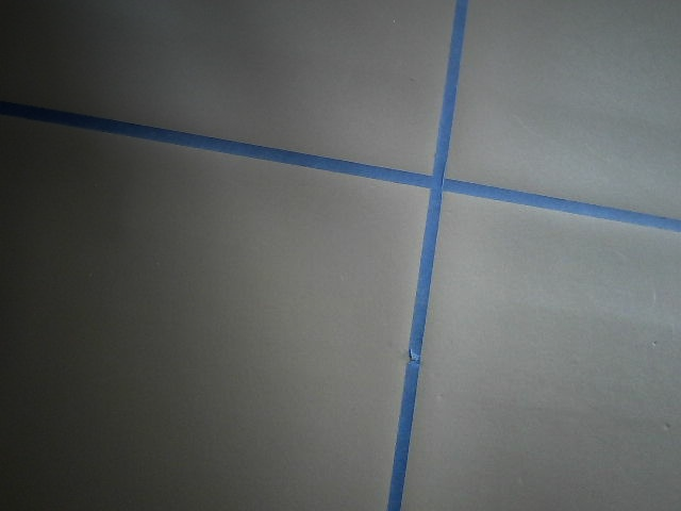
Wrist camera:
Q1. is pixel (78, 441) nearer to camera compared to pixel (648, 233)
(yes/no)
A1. Yes.

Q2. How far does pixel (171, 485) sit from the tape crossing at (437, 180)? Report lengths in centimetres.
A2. 29 cm.

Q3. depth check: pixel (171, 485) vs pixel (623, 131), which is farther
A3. Pixel (623, 131).

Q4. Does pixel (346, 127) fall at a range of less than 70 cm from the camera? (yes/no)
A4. Yes.

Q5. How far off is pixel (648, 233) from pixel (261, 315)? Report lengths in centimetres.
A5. 31 cm.

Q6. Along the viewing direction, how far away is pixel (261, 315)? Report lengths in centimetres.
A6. 36 cm.

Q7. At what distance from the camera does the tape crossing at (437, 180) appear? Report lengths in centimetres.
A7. 38 cm.

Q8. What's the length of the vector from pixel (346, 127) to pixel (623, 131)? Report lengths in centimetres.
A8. 22 cm.

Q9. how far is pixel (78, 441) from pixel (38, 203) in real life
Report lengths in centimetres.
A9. 17 cm.

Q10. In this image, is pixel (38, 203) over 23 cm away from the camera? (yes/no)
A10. Yes.

